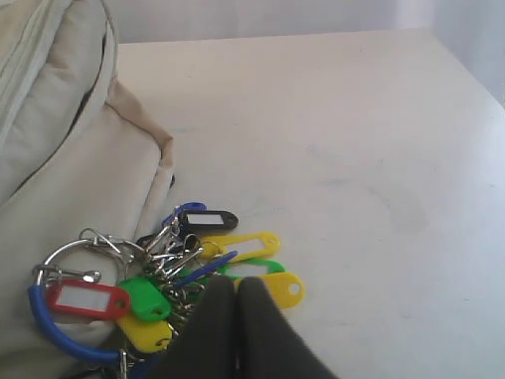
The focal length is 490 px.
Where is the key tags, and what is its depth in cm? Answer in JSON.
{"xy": [147, 300], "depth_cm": 29.8}
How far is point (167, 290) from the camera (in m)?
0.31
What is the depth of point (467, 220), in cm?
37.3
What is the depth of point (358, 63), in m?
0.61
